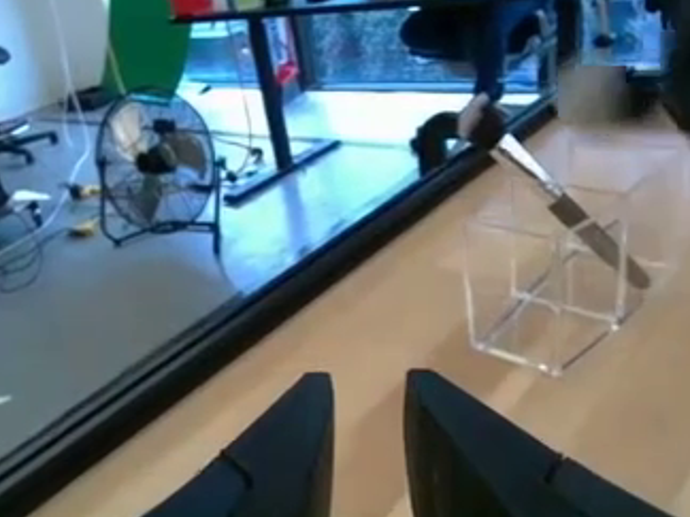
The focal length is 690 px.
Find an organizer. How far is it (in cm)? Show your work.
Position in the image: (550, 298)
Opposite edges: (464, 251), (677, 255)
Size in the image = sqrt((677 - 464)^2 + (255 - 251)^2) = 213 px
Physical size: about 13.0 cm
Depth = focal length * physical size / size in the image = 690 * 13.0 / 213 = 42.1 cm
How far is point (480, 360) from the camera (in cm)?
36.5
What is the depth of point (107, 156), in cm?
267.4
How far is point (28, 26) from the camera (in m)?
4.31
